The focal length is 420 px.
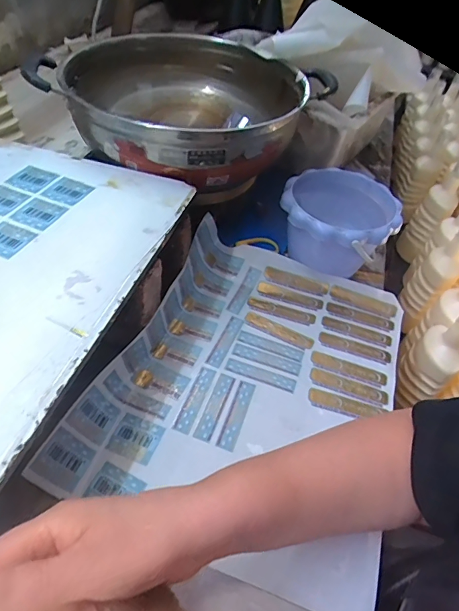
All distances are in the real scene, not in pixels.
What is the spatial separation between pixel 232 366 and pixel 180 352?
0.064m

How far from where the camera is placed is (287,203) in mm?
537

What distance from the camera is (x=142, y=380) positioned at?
47.2 cm

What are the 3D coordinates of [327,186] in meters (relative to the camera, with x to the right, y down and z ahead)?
(0.142, -0.173, 0.605)

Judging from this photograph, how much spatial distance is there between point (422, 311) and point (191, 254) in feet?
1.779

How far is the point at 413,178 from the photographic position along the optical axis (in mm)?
1160

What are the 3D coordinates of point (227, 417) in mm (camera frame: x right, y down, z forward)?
(-2, 121, 450)

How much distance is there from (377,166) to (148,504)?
858mm

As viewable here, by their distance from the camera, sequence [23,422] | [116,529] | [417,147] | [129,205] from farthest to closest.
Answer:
[417,147] → [129,205] → [23,422] → [116,529]

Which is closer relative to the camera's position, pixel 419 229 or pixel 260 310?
pixel 260 310

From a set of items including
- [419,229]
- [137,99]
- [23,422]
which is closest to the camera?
[23,422]

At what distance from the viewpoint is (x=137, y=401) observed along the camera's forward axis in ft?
1.489

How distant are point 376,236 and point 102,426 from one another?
0.391 m

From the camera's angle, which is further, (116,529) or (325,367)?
(325,367)

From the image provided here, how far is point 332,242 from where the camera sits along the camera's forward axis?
51.8 cm

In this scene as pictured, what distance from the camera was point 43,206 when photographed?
0.459 m

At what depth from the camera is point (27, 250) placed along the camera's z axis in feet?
1.362

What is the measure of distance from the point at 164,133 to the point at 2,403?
0.318 meters

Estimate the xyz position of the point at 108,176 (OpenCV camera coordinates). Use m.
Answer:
(-0.145, -0.155, 0.499)

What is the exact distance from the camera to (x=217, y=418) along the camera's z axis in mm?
449

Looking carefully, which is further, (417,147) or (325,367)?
(417,147)

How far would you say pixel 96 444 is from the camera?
415mm

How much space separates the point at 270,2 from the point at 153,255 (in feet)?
3.031
